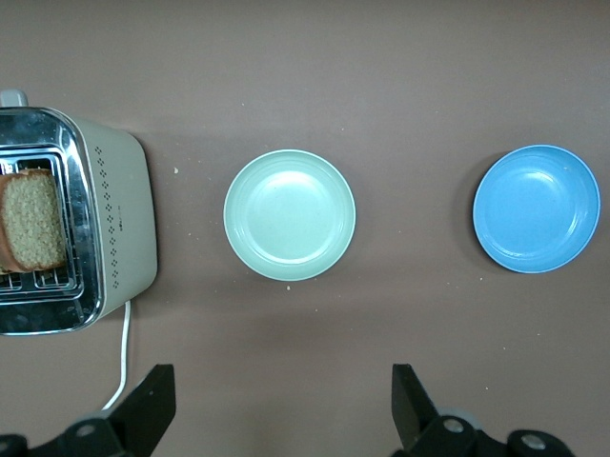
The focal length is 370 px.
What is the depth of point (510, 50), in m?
0.552
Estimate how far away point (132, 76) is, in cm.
54.7
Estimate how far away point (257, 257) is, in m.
0.572
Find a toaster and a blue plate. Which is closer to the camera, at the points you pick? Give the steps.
Toaster: at (96, 162), depth ≈ 41.2 cm
Blue plate: at (537, 200), depth ≈ 57.0 cm
Depths: 41.2 < 57.0
Closer to the camera: toaster
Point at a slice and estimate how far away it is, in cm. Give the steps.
Location: (32, 243)
Edge pixels: (32, 169), (32, 270)
Apparent span = 270 - 169 = 101 px
Physical span ≈ 10.5 cm
Distance = focal length × physical span / apparent span = 370 × 10.5 / 101 = 38.5 cm
